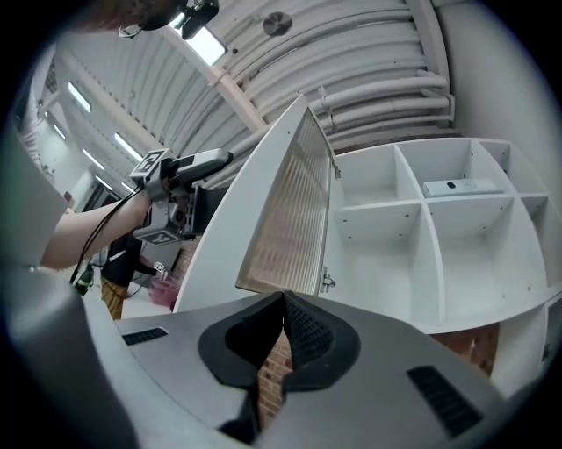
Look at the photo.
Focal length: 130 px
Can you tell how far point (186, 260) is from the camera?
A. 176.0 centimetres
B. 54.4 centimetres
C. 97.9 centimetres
A. 176.0 centimetres
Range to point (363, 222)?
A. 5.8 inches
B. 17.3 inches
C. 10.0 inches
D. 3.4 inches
B. 17.3 inches
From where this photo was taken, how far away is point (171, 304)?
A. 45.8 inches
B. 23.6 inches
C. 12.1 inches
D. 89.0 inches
A. 45.8 inches
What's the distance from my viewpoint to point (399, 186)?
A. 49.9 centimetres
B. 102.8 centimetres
A. 49.9 centimetres
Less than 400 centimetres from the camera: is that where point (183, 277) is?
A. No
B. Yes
B. Yes
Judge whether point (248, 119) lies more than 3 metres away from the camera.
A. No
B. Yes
A. No
